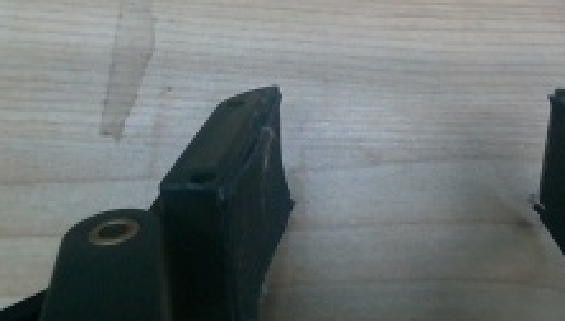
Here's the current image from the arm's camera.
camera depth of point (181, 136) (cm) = 12.0
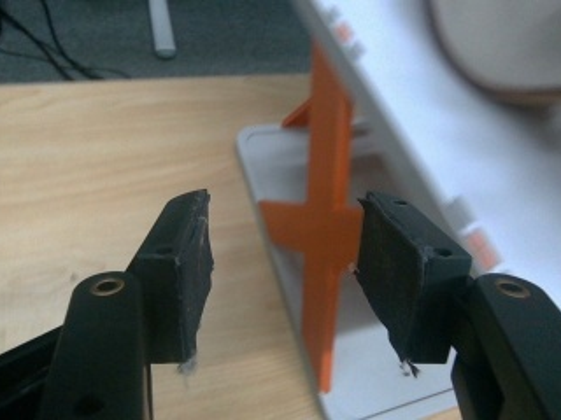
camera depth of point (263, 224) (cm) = 30.5
